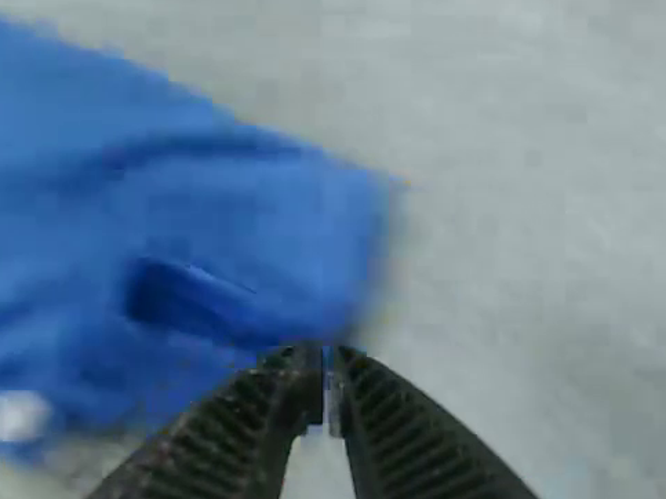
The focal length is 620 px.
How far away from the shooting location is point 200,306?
9.32 inches

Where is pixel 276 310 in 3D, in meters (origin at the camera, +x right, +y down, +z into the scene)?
(-0.021, 0.023, 0.235)

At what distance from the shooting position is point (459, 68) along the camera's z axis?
0.843 ft

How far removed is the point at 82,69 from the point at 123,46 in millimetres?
20

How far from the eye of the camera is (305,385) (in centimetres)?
12.0

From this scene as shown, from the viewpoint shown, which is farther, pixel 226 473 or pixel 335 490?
pixel 335 490

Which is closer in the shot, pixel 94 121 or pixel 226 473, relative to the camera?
pixel 226 473

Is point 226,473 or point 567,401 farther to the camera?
point 567,401

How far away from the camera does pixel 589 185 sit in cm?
25.5

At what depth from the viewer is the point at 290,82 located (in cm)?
25.6

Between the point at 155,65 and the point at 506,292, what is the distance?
16.8 cm

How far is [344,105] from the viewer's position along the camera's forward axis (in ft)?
0.839

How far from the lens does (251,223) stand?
0.239 meters

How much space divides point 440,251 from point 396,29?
0.302 ft

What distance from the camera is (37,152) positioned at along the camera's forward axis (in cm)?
23.8

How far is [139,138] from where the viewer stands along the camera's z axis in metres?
0.237

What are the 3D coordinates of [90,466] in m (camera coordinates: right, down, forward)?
(-0.095, 0.085, 0.247)

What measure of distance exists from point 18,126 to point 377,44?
0.141 metres

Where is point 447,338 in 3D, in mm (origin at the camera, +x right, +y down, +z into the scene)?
(46, 36, 251)

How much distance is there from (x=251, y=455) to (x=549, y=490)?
7.60 inches

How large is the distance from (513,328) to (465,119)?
0.288 feet
